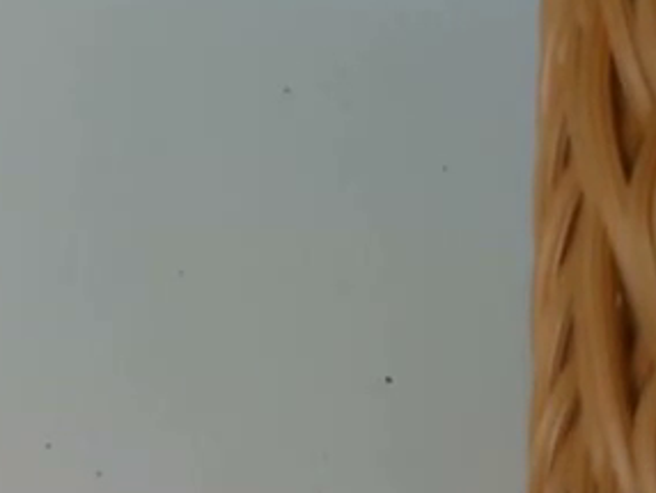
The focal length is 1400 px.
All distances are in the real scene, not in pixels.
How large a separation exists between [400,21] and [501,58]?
0.024 meters

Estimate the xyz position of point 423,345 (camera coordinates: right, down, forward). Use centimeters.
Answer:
(1.9, 1.9, 27.8)

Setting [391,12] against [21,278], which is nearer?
[21,278]

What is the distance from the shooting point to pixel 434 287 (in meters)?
0.282

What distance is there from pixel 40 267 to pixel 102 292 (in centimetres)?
1.2

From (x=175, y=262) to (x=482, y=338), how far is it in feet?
0.210

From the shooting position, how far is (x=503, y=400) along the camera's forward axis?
28.1 cm

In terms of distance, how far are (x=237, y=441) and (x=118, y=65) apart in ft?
0.250

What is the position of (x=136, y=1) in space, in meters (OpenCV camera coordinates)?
(-0.038, -0.048, 0.277)

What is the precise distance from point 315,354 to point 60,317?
0.050 metres

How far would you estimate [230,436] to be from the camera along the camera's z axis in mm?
263

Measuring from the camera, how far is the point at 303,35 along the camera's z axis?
289 millimetres

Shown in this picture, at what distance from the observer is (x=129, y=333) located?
0.855ft

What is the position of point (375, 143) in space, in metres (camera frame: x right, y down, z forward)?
(0.009, -0.021, 0.287)

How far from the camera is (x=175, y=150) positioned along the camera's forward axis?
273 mm

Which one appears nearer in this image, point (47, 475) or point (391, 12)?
point (47, 475)

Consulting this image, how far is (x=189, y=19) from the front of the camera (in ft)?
0.920

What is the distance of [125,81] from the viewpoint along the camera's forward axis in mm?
272

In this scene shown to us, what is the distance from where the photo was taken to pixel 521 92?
30.5cm
